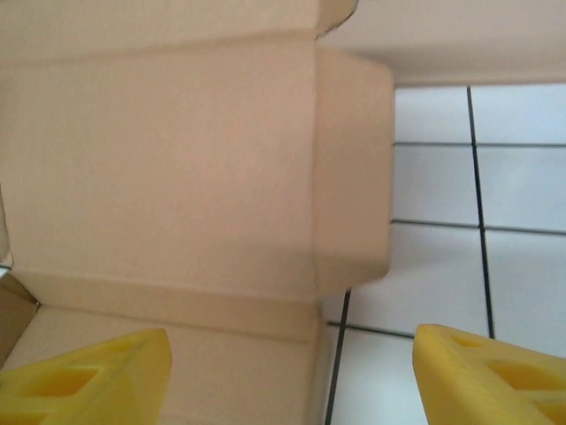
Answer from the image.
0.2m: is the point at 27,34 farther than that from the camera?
yes
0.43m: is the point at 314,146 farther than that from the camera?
no
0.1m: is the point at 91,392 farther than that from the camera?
no
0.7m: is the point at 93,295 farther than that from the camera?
no
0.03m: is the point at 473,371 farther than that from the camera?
yes
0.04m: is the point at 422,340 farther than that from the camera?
yes
